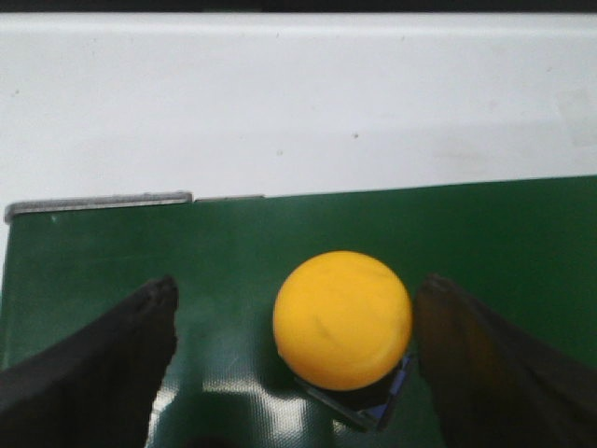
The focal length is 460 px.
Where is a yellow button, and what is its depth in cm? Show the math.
Location: (342, 313)
Endpoints: (342, 251), (342, 389)
Apparent size = 389 - 251 = 138 px
Actual size ≈ 4.0 cm
Distance from the camera = focal length * actual size / apparent size = 460 * 4.0 / 138 = 13.3 cm
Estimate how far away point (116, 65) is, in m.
0.315
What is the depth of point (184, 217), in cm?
20.7
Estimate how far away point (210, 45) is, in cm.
33.1
